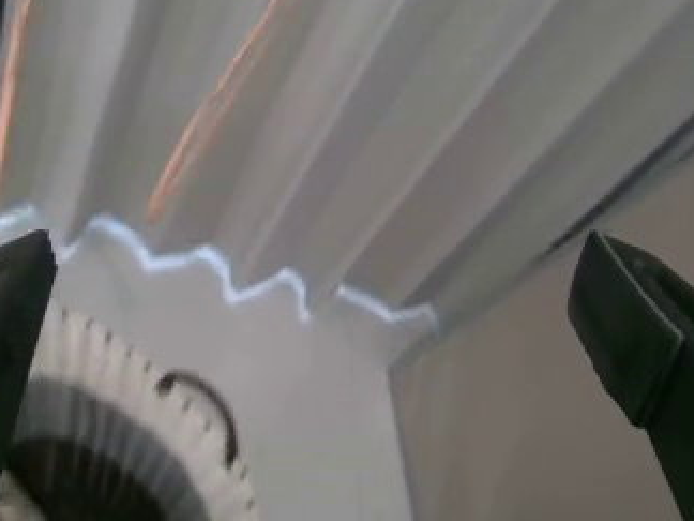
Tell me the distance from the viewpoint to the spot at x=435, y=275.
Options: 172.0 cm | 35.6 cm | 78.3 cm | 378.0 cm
172.0 cm

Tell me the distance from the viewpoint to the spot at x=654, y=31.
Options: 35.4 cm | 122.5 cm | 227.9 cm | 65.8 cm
122.5 cm

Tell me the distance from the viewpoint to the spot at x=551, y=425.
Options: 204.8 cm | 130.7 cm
130.7 cm

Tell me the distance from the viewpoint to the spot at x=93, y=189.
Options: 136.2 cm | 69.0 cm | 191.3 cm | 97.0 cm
136.2 cm

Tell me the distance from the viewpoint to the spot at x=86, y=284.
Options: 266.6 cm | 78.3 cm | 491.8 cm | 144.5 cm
144.5 cm

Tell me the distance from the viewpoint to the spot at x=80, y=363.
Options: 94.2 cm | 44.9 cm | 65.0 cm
94.2 cm

